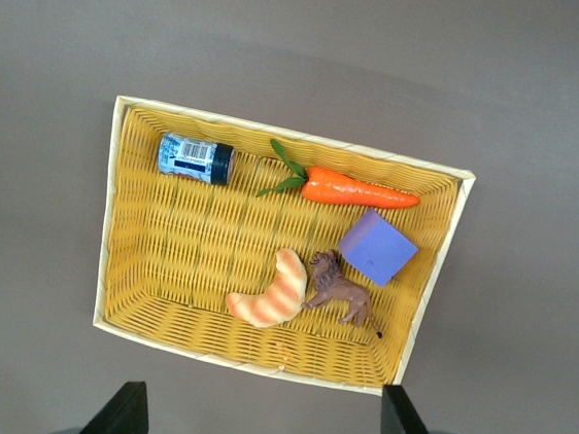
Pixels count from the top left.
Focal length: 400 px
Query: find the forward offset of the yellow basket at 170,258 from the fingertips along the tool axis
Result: About 36.5cm, forward only.
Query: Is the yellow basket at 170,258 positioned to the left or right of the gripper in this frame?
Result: Looks like left.
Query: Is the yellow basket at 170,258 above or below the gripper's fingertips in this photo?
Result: The yellow basket at 170,258 appears above the gripper's fingertips in the photo.
